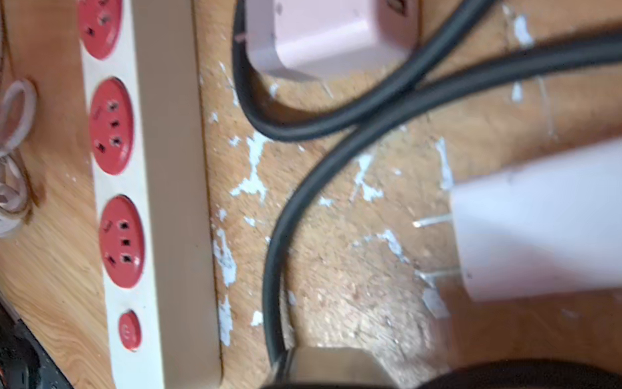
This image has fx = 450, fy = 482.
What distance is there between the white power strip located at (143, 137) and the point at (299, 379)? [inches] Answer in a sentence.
The direct distance between the white power strip located at (143, 137) and the point at (299, 379) works out to 5.3 in.
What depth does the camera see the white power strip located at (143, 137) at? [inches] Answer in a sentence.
The range from the camera to the white power strip located at (143, 137) is 7.1 in.
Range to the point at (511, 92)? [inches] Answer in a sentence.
The point at (511, 92) is at a depth of 4.5 in.
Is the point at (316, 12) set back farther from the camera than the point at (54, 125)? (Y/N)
N
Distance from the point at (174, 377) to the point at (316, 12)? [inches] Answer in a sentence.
The Euclidean distance from the point at (316, 12) to the point at (174, 377) measures 5.5 in.
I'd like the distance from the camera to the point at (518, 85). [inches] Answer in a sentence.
Seen from the camera, the point at (518, 85) lies at a depth of 4.5 in.
